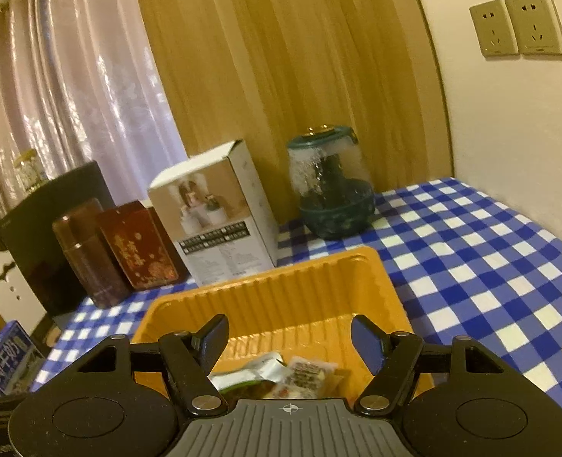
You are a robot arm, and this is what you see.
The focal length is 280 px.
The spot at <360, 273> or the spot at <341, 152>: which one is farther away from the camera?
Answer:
the spot at <341, 152>
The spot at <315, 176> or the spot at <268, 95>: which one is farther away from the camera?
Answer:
the spot at <268, 95>
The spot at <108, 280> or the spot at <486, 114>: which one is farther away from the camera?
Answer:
the spot at <108, 280>
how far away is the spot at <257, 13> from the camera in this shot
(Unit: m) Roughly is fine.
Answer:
about 0.40 m
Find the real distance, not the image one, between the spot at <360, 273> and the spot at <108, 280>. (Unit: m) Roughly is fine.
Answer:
about 0.45 m
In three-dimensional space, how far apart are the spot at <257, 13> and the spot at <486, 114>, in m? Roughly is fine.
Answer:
about 0.42 m
